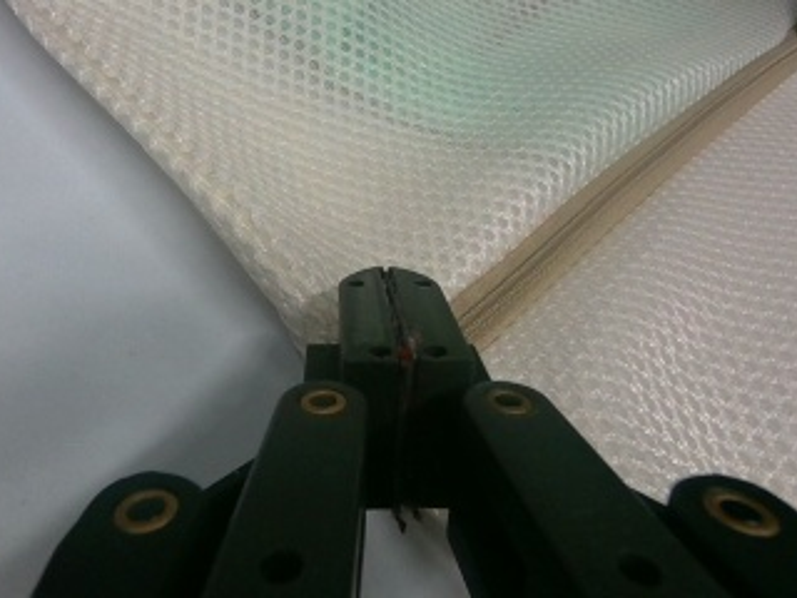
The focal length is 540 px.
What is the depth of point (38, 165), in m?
0.113
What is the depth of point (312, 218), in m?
0.109
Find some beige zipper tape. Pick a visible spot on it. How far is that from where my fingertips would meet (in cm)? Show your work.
Where the fingertips would meet: at (382, 330), depth ≈ 11.2 cm
Beige zipper tape: at (494, 302), depth ≈ 11.0 cm
Ahead = object depth - fingertip depth = 11.0 - 11.2 = -0.2 cm
Right of the fingertips ≈ 2.3 cm
Down from the fingertips ≈ -0.6 cm
Total distance = √(ahead² + right² + down²) = √((-0.2)² + 2.3² + (-0.6)²) = 2.4 cm
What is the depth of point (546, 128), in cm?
14.1
